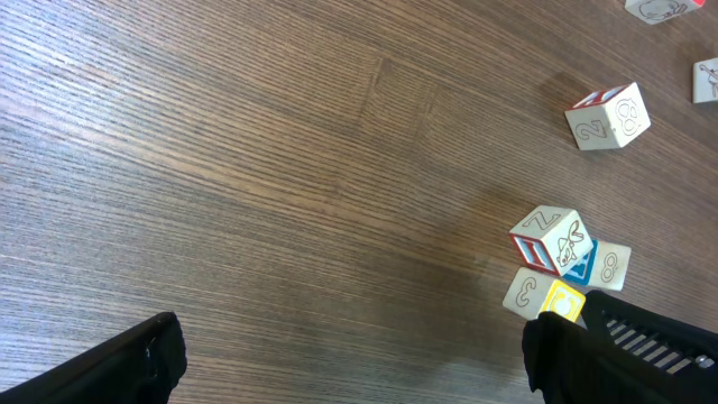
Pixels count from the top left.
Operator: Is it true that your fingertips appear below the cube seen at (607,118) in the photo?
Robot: Yes.
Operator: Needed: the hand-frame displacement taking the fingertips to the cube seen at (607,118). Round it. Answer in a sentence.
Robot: Move the gripper 15 centimeters right, 2 centimeters up and 15 centimeters forward.
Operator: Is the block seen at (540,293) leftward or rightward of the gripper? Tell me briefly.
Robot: Easy: right.
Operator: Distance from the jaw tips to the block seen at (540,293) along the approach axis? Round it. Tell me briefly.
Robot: 10 centimeters from the fingertips.
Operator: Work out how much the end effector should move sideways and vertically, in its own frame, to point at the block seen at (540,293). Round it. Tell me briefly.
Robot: Go 11 centimeters right and 7 centimeters down.
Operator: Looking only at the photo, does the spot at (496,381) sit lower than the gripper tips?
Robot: Yes.
